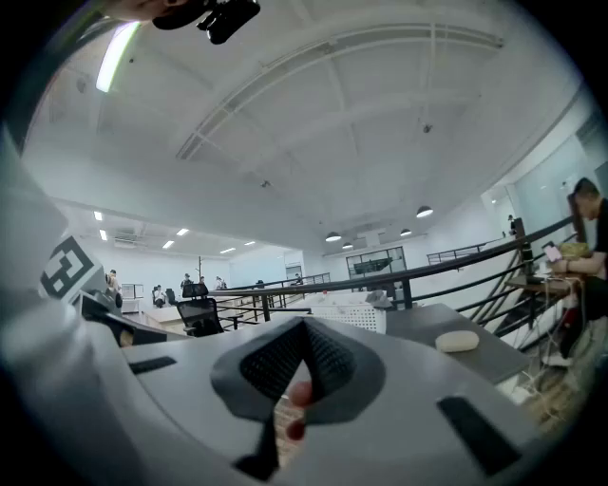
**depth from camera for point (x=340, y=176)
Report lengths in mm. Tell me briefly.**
The range from the camera to point (x=340, y=176) is 3598mm.

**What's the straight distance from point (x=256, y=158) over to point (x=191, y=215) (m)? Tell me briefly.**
Straight-line distance, point (x=256, y=158) to point (x=191, y=215): 1.742m.

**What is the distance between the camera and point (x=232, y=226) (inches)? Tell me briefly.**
The z-distance from the camera to point (x=232, y=226) is 117.6in.

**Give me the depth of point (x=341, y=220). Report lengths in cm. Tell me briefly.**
Along the camera's viewing axis, point (x=341, y=220) is 572.0cm out.

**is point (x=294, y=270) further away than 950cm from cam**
no

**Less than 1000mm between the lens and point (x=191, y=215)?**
no

